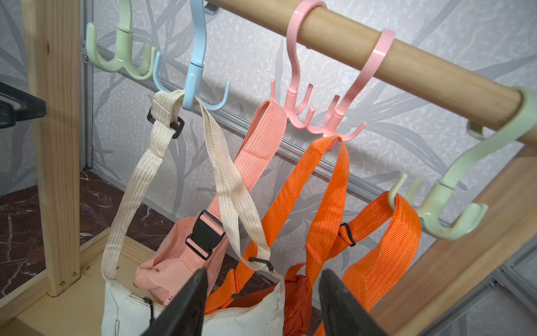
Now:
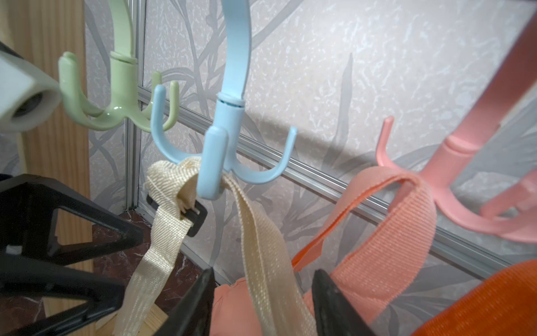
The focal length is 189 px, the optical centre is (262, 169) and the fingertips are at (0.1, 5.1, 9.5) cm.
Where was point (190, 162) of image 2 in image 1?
[178, 91]
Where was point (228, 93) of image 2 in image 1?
[194, 59]
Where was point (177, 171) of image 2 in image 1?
[172, 94]
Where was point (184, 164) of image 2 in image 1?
[175, 91]
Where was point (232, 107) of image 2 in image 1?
[197, 67]
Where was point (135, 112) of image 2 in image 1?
[129, 64]
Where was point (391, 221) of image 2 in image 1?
[264, 121]
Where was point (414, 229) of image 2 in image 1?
[272, 121]
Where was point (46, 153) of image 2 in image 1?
[51, 92]
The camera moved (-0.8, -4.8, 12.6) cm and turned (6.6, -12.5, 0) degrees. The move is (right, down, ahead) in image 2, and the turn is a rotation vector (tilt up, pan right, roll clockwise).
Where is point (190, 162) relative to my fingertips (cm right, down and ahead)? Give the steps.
Same point in image 1: (178, 91)
Lens distortion: small, but non-square pixels can throw off triangulation
Depth by eye ≈ 10.0 cm
Right of the camera = (x − centre x) × depth / focal length = (190 − 262) × 10.0 / 189 = -3.8 cm
Down from the camera = (y − centre y) × depth / focal length = (162 − 169) × 10.0 / 189 = -0.4 cm
From the fingertips = (right, down, depth) − fingertips = (-3.8, -0.4, 10.0) − (0.1, 5.1, 9.5) = (-3.9, -5.5, 0.5) cm
Would the fingertips close on that exact spot? no
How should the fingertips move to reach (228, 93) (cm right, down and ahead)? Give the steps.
Same point in image 1: (194, 59)
Lens distortion: small, but non-square pixels can throw off triangulation
Depth by eye ≈ 8.3 cm
Right of the camera ≈ -1.5 cm
Down from the camera ≈ -3.1 cm
From the fingertips = (right, down, depth) − fingertips = (-1.5, -3.1, 8.3) − (0.1, 5.1, 9.5) = (-1.6, -8.2, -1.2) cm
Would the fingertips close on that exact spot? no
